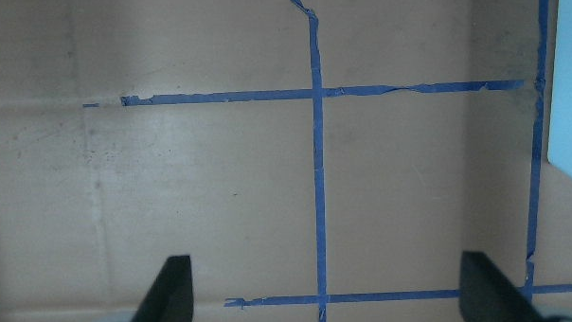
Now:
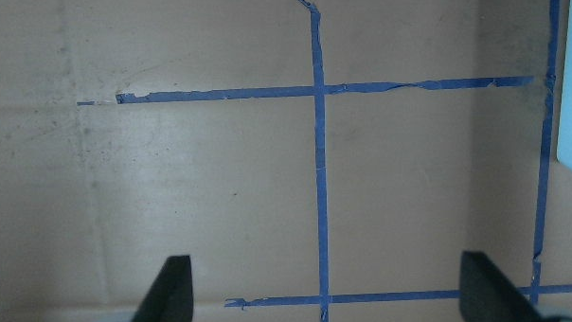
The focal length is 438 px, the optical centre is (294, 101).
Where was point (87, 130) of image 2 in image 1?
[92, 131]
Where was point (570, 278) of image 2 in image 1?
[563, 279]
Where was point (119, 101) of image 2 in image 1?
[124, 103]
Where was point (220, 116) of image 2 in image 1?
[221, 118]
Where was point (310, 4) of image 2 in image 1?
[308, 10]
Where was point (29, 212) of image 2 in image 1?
[34, 212]
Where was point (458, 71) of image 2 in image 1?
[452, 75]
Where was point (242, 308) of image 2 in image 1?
[242, 307]
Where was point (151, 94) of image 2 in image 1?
[154, 96]
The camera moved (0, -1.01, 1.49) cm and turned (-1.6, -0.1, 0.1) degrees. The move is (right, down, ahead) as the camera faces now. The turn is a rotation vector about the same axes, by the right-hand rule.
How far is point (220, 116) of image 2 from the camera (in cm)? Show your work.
In image 1: (221, 118)
Lens distortion: small
Without the rotation = (221, 118) rotated by (1.6, 0.1, -0.1) degrees = (222, 106)
Disparity in y = 106 - 116 = -10 px
Pixels from centre = 106 - 101 = 5 px
Depth = (focal length * move down - pixels from centre * move ahead) / disparity = (438 * (-1.01) - 5 * 1.49) / (-10) = (-442.38 - 7.45) / (-10) = -449.83 / (-10) = 45.0 cm
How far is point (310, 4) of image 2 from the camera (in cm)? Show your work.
In image 1: (308, 10)
Lens distortion: small
Without the rotation = (308, 10) rotated by (1.6, 0.1, -0.1) degrees = (309, -3)
Disparity in y = -3 - 4 = -7 px, too small to triangulate
Depth ~ 43.4 cm
